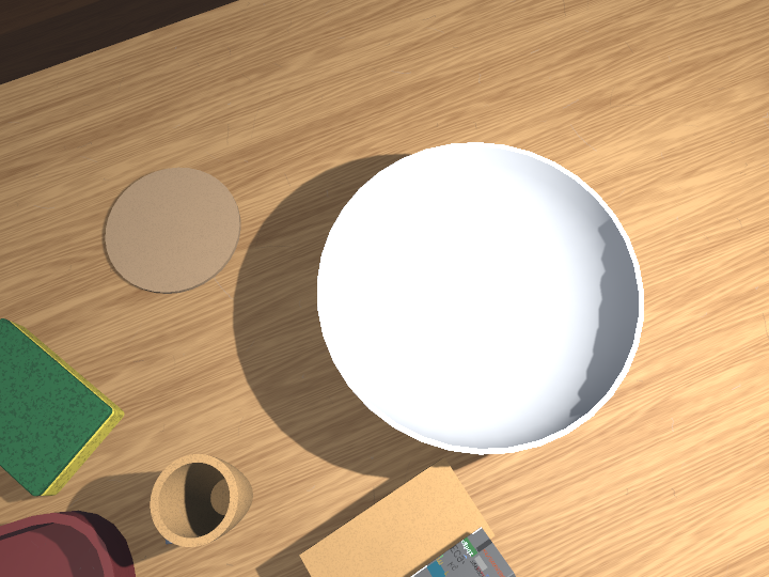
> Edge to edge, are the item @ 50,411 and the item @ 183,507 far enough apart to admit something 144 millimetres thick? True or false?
False.
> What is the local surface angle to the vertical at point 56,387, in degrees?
90
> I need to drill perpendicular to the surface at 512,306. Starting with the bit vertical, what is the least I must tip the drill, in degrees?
1
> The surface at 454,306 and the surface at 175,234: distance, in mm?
215
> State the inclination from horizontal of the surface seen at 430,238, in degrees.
41
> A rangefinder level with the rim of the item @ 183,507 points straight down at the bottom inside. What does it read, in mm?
72
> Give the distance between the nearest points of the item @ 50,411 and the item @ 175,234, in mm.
70
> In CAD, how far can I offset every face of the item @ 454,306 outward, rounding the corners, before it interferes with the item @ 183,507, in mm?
81
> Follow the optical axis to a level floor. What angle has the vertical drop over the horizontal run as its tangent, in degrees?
73
